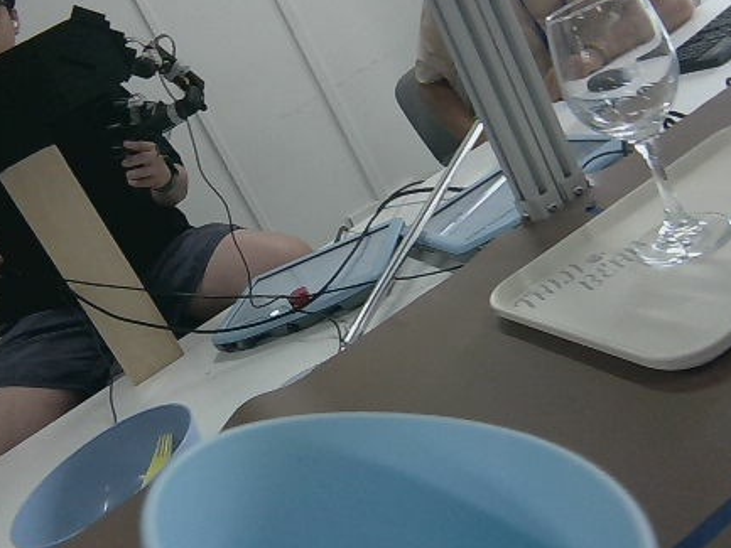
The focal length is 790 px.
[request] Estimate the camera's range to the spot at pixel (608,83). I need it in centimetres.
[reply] Roughly 53.6 centimetres
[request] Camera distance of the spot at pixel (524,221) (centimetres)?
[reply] Roughly 77.6 centimetres
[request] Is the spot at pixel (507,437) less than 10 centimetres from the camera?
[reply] Nope
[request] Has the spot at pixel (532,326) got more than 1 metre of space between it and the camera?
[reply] Nope
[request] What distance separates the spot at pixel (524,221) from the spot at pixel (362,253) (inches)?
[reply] Roughly 17.5 inches
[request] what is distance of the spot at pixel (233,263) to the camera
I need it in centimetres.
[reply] Roughly 146.9 centimetres
